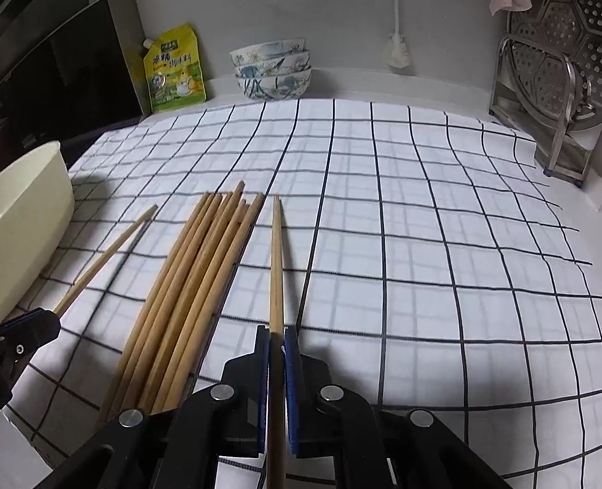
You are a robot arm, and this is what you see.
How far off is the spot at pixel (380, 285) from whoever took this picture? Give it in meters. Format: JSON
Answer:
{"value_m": 0.167}
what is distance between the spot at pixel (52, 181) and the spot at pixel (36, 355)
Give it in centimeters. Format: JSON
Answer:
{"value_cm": 16.2}
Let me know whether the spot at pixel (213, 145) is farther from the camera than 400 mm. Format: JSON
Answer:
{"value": false}
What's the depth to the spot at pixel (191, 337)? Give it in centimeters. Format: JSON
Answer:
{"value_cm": 14.5}
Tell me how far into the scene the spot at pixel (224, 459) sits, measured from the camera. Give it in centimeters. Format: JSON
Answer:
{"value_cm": 10.0}
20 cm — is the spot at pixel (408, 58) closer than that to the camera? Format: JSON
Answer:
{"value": false}
